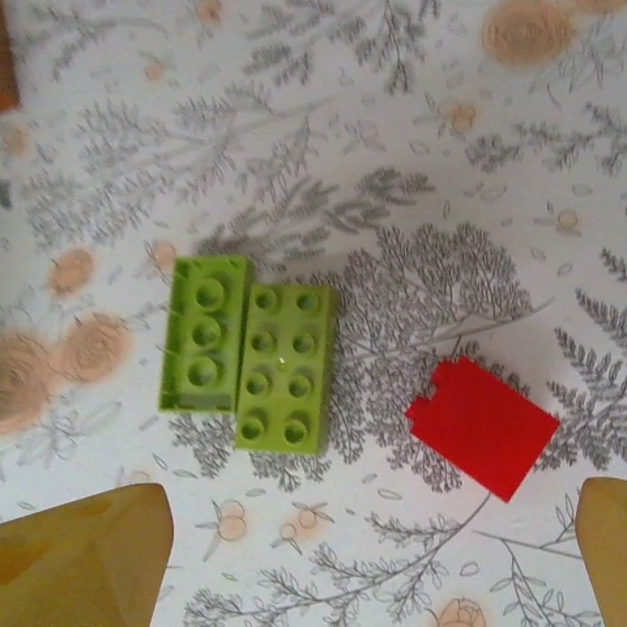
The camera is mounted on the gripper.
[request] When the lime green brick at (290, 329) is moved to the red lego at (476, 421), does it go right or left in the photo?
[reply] right
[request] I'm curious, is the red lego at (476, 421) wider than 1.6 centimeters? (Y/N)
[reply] Y
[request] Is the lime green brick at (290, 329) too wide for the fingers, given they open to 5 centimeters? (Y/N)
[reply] N
